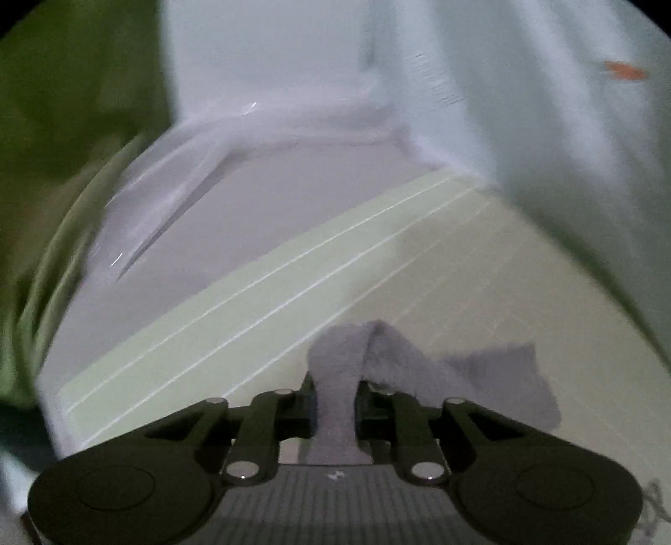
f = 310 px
Which is closer to where the photo was taken from, the white cloth at (252, 201) or the pale green gridded mat at (294, 285)? The pale green gridded mat.
Can you tell how far the surface at (576, 224) is from the camera? 38.1 cm.
Estimate the camera's range to the surface at (219, 154). 41.5 cm.
